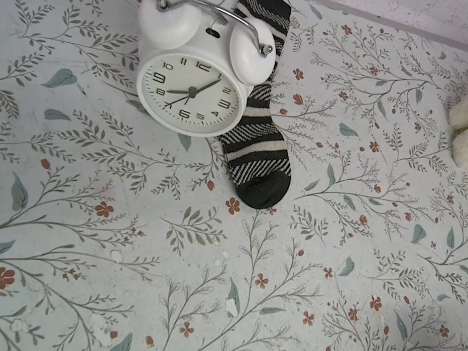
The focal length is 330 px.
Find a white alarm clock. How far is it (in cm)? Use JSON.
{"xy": [207, 53], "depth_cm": 26.7}
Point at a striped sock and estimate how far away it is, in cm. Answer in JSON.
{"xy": [253, 144], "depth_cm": 37.6}
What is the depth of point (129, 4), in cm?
38.4
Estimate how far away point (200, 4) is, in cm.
24.7
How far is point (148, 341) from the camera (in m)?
0.286
